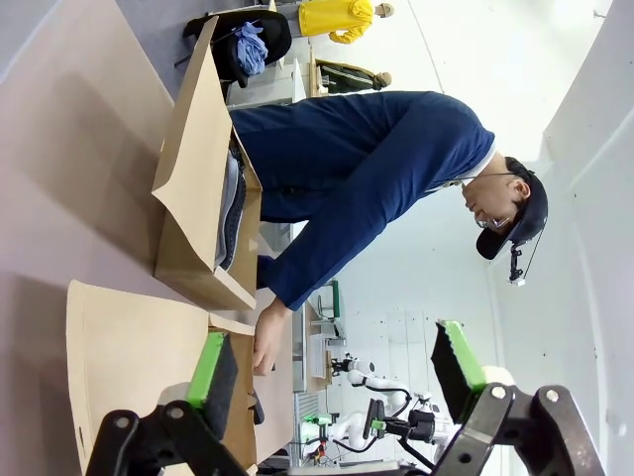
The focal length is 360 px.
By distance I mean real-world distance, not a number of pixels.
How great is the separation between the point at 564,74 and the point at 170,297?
3569 millimetres

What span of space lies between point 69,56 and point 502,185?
827mm

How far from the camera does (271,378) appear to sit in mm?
948

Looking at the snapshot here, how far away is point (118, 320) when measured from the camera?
257 mm

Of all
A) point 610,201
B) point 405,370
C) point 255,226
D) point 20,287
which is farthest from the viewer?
point 405,370

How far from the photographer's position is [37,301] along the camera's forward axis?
23.3 cm

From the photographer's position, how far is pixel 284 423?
3.390 ft

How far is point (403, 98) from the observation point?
698mm

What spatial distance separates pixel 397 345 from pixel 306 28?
321.2 cm

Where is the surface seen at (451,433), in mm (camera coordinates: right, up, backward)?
(380, -538, -869)

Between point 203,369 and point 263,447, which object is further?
point 263,447

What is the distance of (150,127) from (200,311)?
254mm

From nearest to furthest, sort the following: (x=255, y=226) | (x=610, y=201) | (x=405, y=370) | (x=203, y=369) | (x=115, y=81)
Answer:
(x=203, y=369)
(x=115, y=81)
(x=255, y=226)
(x=610, y=201)
(x=405, y=370)

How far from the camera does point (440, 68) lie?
2806mm

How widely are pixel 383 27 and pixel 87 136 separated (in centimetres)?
331.6

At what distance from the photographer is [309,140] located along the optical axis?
0.732m

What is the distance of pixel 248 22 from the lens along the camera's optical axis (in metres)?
1.748

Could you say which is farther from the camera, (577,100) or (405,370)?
(405,370)

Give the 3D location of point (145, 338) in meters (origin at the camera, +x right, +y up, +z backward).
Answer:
(-0.149, -0.083, -0.281)

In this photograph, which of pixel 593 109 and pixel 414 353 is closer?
pixel 593 109

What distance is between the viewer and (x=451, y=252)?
155.67 inches

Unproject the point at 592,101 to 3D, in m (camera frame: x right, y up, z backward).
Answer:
(2.109, 1.080, -2.007)

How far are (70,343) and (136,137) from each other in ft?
0.934
